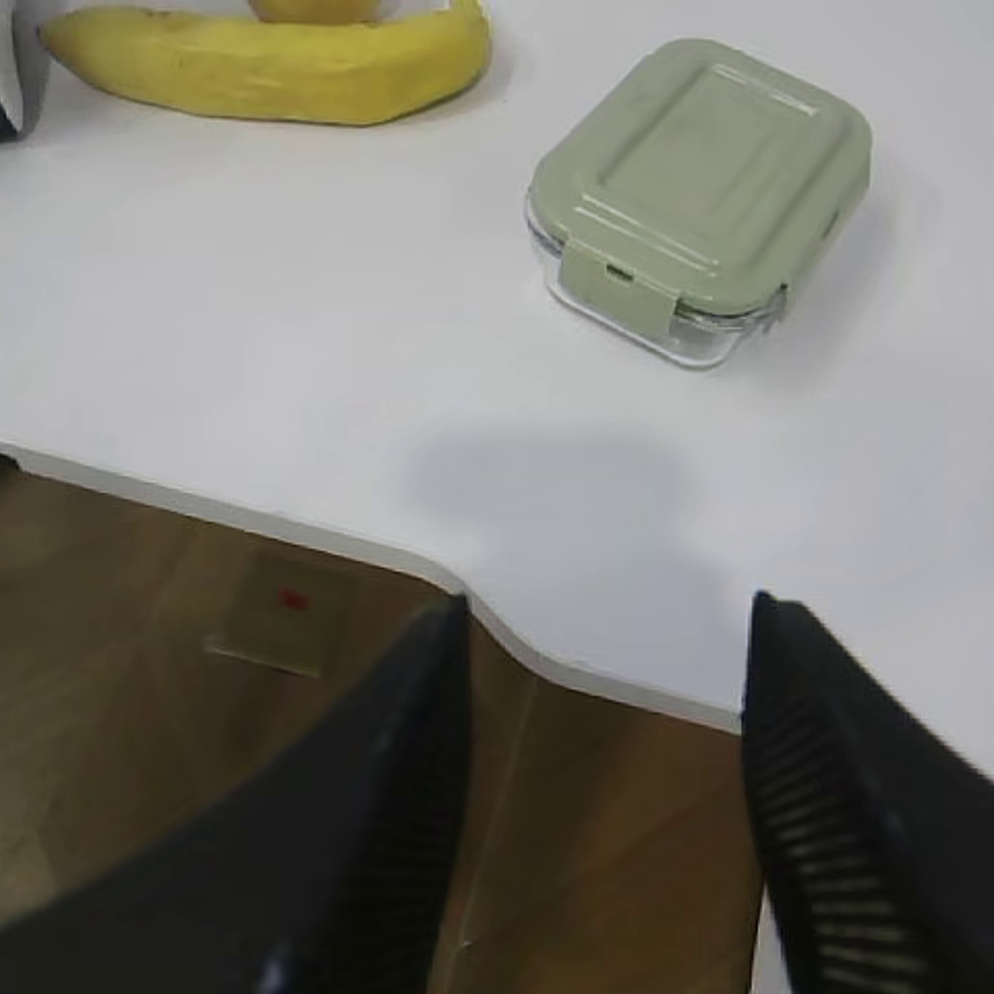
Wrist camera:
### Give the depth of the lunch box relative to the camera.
15.1 inches

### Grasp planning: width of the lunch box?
4.2 inches

